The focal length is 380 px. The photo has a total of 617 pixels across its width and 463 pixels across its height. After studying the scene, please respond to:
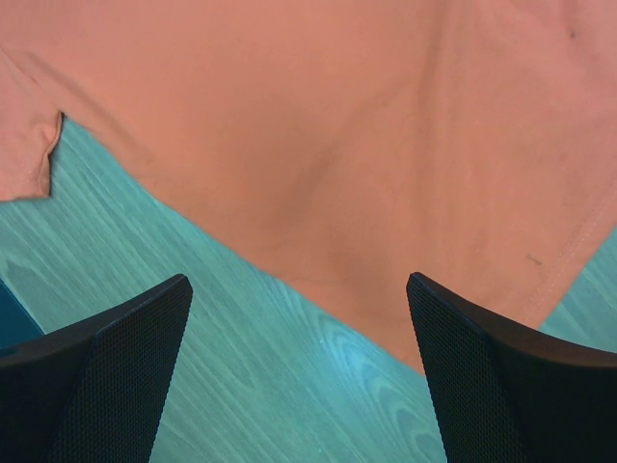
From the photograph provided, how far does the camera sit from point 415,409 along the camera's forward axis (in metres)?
0.27

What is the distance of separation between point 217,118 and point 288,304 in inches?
5.50

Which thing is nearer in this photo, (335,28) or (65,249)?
(335,28)

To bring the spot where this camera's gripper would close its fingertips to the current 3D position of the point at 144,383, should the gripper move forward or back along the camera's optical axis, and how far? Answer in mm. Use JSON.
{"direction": "back", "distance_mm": 39}

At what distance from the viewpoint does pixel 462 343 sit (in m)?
0.10

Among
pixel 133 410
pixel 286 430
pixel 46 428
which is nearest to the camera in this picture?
pixel 46 428

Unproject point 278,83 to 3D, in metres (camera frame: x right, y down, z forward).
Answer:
(-0.022, -0.101, 0.255)

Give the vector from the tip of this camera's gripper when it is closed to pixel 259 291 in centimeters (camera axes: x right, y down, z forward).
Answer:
(-3.1, 2.2, 12.6)

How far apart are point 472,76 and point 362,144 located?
81 millimetres

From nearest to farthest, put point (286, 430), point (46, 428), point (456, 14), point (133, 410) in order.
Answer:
point (46, 428), point (133, 410), point (456, 14), point (286, 430)

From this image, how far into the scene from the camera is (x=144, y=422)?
0.11 m

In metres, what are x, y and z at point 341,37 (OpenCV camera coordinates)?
(0.020, -0.129, 0.247)

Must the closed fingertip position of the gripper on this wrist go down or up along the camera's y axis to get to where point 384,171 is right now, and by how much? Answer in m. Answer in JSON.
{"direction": "up", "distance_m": 0.061}

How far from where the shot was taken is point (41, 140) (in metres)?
0.28

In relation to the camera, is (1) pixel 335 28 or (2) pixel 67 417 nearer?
(2) pixel 67 417

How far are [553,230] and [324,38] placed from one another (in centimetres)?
19.6

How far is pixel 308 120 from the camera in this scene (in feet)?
0.84

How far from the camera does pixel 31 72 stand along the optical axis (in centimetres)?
27.4

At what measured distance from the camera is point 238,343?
0.28 meters

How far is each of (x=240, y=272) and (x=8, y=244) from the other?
0.19 metres

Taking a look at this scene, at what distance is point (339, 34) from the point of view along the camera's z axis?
0.25 m

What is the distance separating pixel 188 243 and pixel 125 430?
0.616ft

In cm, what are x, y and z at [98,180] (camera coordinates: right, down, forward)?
(-15.7, -4.0, 28.0)

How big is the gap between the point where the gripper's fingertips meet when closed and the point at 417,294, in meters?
0.05

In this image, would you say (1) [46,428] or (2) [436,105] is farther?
(2) [436,105]

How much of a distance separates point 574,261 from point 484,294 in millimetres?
60

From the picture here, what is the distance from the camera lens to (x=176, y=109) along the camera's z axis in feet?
0.87
